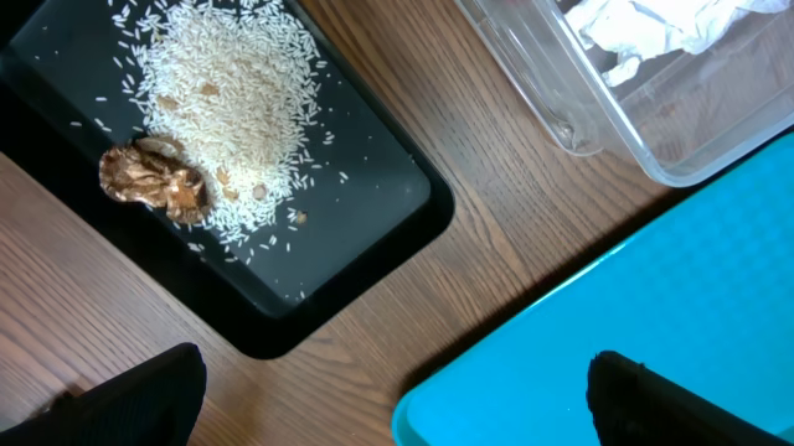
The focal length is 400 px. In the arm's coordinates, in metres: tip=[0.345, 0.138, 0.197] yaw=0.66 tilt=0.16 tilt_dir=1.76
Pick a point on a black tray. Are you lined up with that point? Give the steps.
Black tray: pixel (379, 216)
Going straight down, the gripper lands at: (378, 184)
Error right in the image ≈ 0.000 m
Error up in the image ≈ -0.024 m
Image right, in the arm's axes = (cos(yaw), sin(yaw)) = (cos(0.66), sin(0.66)) = (0.790, 0.613)
Image up, in the arm's axes = (-sin(yaw), cos(yaw)) = (-0.613, 0.790)
Move = error right · image right + error up · image up = 0.000 · (0.790, 0.613) + (-0.024) · (-0.613, 0.790) = (0.015, -0.019) m
New position = tip + move = (0.345, 0.138) + (0.015, -0.019) = (0.360, 0.119) m
Length of the move = √(0.015² + (-0.019)²) = 0.024 m
Lined up (within 0.02 m)? 0.024 ≥ 0.02, so no
